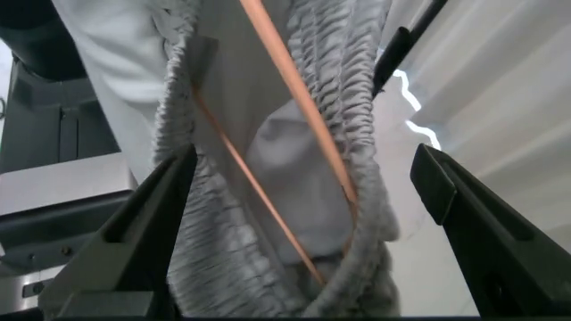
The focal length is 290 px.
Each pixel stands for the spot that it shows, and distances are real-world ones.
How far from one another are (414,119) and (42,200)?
1449 millimetres

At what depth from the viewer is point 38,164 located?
324 millimetres

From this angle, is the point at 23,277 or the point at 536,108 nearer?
the point at 23,277

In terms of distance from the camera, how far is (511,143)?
1.045 m

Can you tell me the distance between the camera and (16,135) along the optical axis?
0.336 meters

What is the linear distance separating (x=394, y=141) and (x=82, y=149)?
1287 millimetres

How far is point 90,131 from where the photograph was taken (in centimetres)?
34.9

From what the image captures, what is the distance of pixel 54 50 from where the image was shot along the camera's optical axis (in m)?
0.334

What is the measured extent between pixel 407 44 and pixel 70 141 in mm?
581

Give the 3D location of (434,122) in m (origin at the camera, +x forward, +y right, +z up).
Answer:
(1.369, 0.714, 0.172)

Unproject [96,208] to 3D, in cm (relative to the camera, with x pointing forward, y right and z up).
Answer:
(31.6, -20.7, -5.5)

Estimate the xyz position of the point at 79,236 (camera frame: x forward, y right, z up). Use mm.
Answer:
(318, -228, -87)

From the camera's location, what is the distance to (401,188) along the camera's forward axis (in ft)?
4.135

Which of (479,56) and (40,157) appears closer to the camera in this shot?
(40,157)

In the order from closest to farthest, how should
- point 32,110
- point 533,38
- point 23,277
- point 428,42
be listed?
1. point 23,277
2. point 32,110
3. point 533,38
4. point 428,42

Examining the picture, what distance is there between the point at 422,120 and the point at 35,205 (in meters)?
1.455

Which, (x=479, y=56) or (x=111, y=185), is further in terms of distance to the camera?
(x=479, y=56)

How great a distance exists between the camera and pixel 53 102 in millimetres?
355

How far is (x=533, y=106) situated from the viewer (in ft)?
3.139

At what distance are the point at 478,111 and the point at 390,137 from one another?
36.7 cm

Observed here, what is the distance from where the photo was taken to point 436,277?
1107 mm

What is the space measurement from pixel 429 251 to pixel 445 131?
1.846 feet

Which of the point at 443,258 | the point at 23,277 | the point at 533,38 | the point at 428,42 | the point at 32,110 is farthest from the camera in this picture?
the point at 428,42
